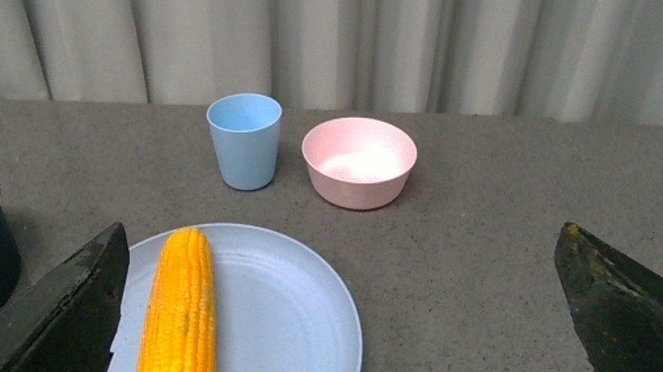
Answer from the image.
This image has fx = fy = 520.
Q: The corn at 177,322 closer than 60 centimetres to the fingertips?
A) Yes B) No
A: A)
